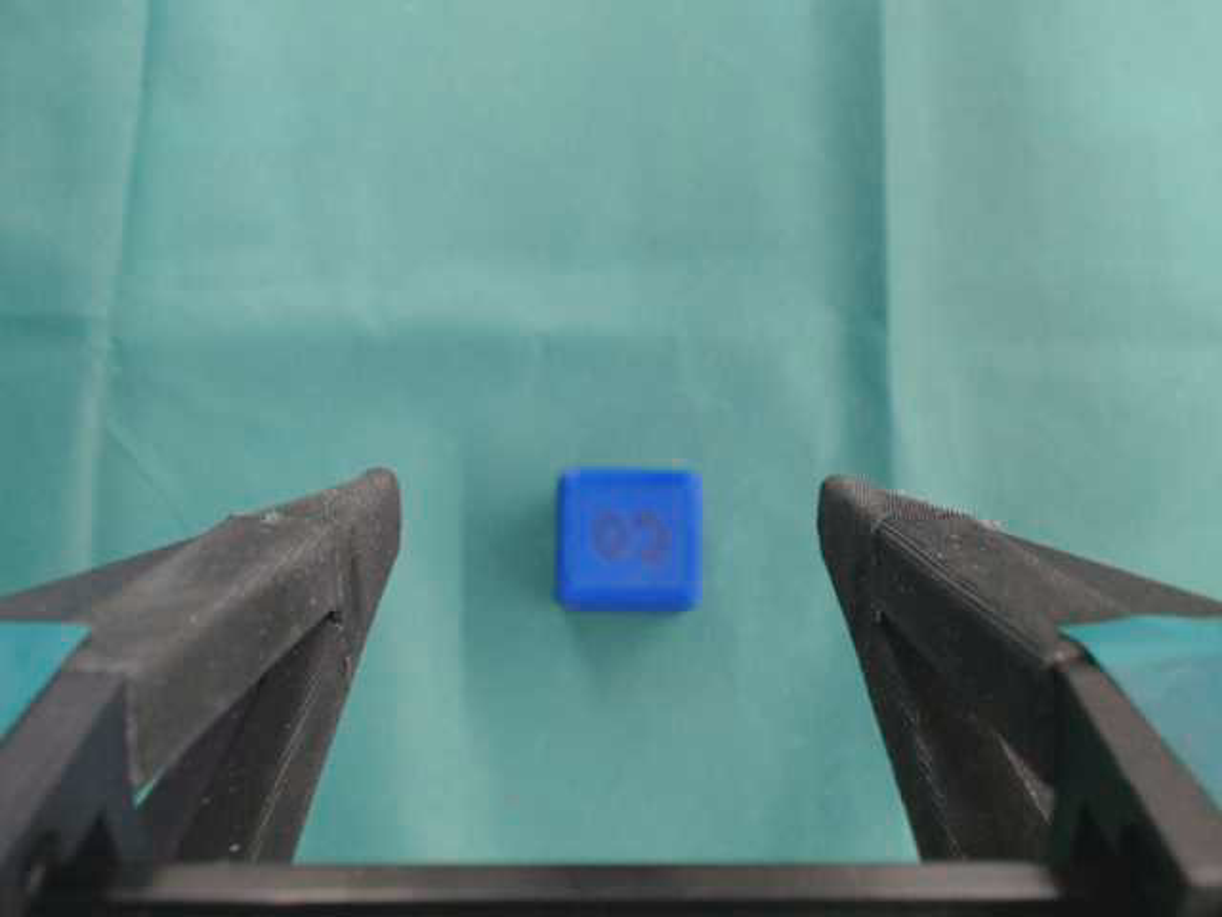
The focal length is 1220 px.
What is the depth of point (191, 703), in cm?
9.6
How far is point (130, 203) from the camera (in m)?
0.385
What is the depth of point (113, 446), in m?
0.372
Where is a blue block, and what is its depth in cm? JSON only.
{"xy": [629, 541], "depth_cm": 32.3}
